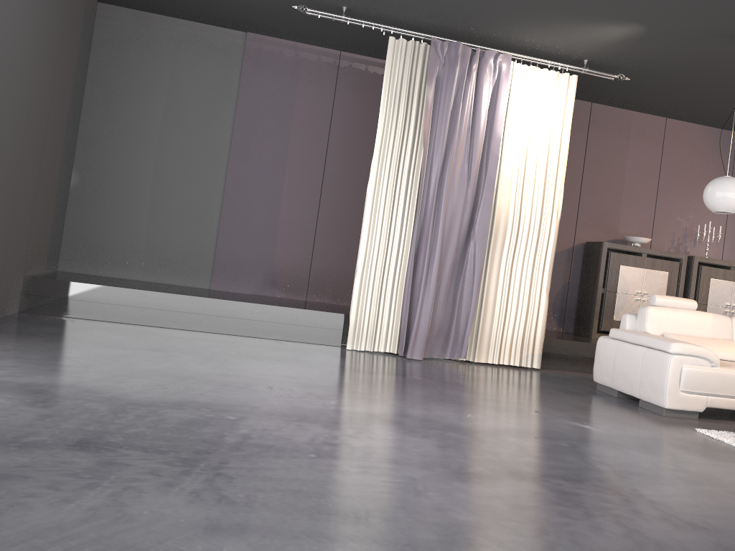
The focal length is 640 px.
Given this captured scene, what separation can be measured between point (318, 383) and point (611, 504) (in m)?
1.99

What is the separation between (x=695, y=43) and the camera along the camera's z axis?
5.37 meters

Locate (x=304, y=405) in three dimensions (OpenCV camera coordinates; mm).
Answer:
(-331, 852, 3351)

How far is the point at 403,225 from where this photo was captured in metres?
5.77

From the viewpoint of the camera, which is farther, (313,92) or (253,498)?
(313,92)

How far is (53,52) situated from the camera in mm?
5194

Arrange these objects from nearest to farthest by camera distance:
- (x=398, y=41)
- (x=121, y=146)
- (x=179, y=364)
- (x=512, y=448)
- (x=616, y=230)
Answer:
1. (x=512, y=448)
2. (x=179, y=364)
3. (x=398, y=41)
4. (x=121, y=146)
5. (x=616, y=230)

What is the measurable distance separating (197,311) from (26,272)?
142 centimetres

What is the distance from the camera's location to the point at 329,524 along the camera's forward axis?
6.25 feet

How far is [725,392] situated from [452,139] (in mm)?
2913

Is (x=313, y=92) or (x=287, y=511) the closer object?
(x=287, y=511)

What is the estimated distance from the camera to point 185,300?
551 cm

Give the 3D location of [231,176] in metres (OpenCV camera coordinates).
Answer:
(-1.41, -0.70, 6.58)

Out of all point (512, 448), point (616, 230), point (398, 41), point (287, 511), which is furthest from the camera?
point (616, 230)

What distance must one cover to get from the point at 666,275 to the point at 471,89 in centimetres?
332

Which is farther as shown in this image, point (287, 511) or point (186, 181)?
point (186, 181)

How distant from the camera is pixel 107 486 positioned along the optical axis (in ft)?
6.41

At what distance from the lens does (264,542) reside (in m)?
1.73

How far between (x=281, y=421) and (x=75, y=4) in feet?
14.8

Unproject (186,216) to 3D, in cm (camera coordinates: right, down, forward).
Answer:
(-185, -28, 650)

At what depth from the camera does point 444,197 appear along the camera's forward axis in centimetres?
563

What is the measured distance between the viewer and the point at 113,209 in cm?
636

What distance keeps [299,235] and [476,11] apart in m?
2.85
